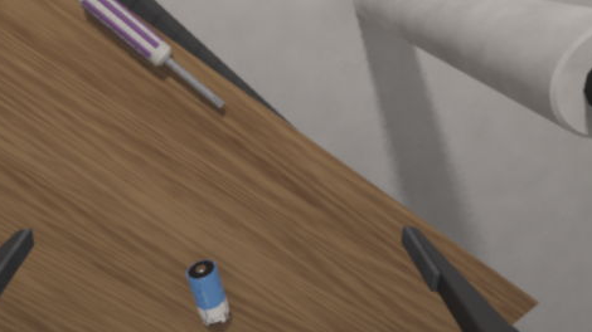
<question>Sideways, where's the battery near x=208, y=292 compared to the fingertips (cm)?</question>
<answer>1.7cm to the left.</answer>
<question>Along the gripper's pointing direction, how far is the fingertip plane from the screwdriver near x=136, y=34 (cm)?</question>
<answer>22.0cm.</answer>
<question>how far do the fingers have to go forward to get to the point at x=72, y=169
[cm]</question>
<answer>24.0cm.</answer>
<question>In the wrist-mounted camera's picture, how far above or below the tool's aim does the screwdriver near x=136, y=34 appear (cm)?</question>
<answer>1.8cm up.</answer>
<question>Does the screwdriver near x=136, y=34 appear on the left or right relative to the tool tip?</question>
<answer>Left.</answer>
